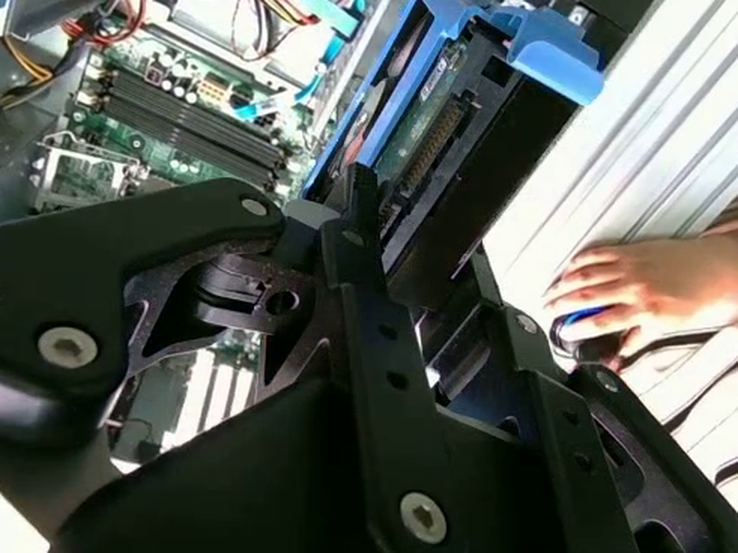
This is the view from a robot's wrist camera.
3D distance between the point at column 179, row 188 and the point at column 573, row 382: 0.085 meters
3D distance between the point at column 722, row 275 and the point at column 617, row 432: 0.483 meters
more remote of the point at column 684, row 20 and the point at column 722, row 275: the point at column 722, row 275
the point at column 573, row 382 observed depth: 0.120 meters
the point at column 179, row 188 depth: 0.104 meters
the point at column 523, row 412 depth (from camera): 0.099 meters
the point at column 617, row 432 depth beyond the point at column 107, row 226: 0.023 meters
